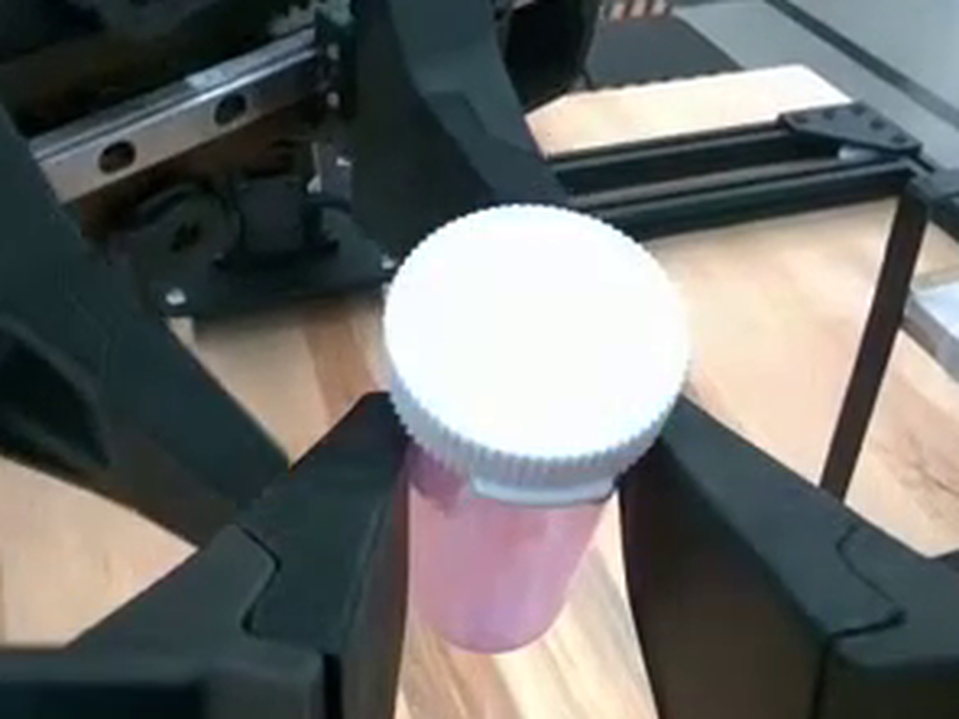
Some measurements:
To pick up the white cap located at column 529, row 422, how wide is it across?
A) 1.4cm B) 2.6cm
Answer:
B
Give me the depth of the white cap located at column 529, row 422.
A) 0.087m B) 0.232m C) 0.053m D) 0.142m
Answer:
A
